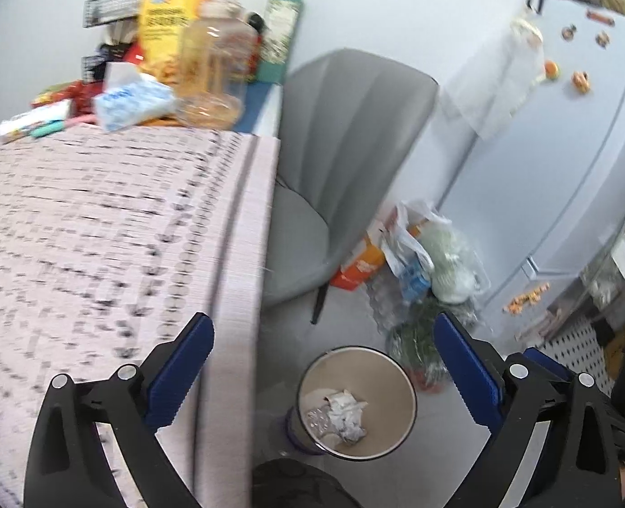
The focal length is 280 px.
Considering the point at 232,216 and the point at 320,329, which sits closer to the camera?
the point at 232,216

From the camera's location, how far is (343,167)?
26.59 inches

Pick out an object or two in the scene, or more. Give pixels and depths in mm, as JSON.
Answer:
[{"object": "round beige waste bin", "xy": [405, 398], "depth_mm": 502}, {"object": "pale pink patterned cloth", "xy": [97, 235], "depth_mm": 207}]

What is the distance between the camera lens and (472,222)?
892 mm

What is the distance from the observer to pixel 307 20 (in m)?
0.591

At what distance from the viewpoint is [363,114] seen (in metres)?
0.609

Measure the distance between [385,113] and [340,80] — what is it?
0.210m

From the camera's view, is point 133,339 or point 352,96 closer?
point 133,339

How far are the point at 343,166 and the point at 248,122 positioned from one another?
30.3 cm

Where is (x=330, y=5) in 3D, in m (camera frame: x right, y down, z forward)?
(0.045, -0.709, 0.553)

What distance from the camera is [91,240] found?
0.201 meters

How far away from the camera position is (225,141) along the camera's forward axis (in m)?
0.372

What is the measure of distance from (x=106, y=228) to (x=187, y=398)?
0.181 metres

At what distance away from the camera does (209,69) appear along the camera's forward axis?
0.327 meters

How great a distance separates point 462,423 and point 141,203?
122.2 centimetres

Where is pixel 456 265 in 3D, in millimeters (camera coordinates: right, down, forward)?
(455, 41, 793)

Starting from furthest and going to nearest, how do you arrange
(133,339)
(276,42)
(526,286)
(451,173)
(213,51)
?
(451,173) → (526,286) → (276,42) → (213,51) → (133,339)

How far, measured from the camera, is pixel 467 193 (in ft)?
3.000
